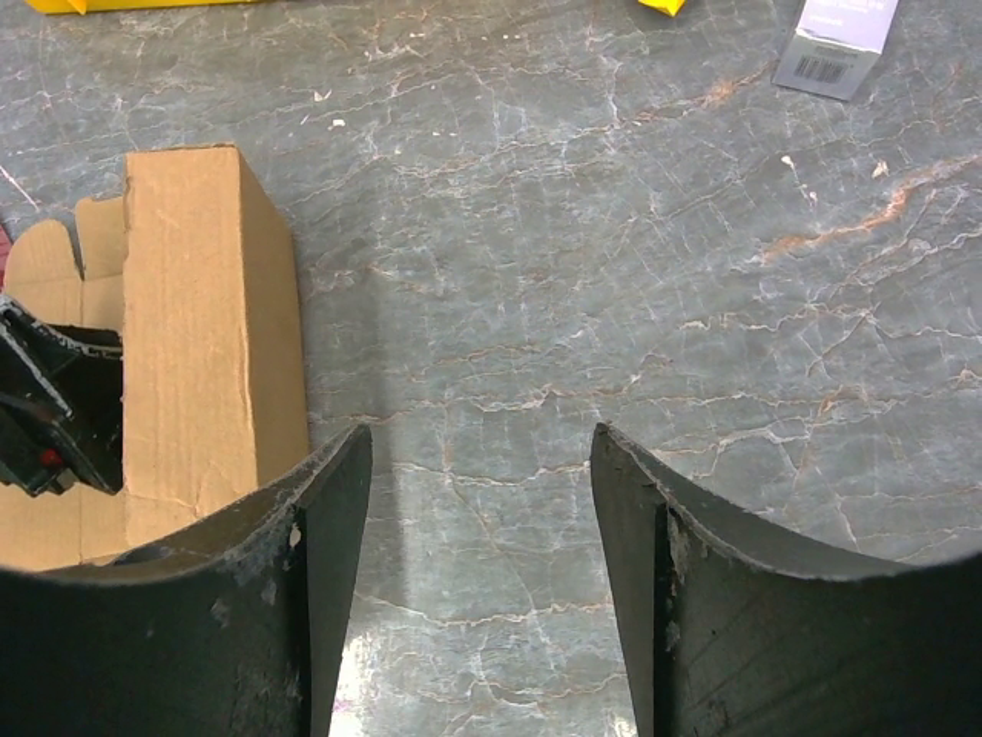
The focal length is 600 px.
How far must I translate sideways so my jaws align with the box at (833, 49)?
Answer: Right by 18.3 centimeters.
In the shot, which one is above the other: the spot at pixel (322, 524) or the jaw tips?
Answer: The jaw tips.
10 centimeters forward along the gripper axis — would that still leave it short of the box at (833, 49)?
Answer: Yes.
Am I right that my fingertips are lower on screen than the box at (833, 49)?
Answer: Yes.
